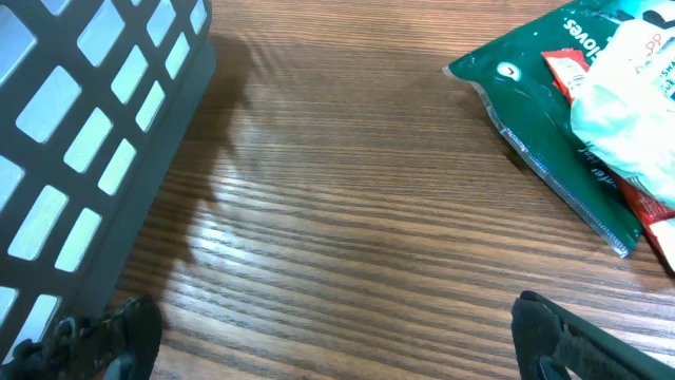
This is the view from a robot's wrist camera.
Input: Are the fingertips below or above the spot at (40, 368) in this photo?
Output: above
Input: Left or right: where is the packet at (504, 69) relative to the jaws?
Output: right
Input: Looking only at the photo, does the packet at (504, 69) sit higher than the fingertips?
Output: yes
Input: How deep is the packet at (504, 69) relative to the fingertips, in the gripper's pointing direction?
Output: 15.4 centimetres
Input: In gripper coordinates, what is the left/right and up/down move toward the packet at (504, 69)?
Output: 10.4 centimetres to the right / 4.7 centimetres up
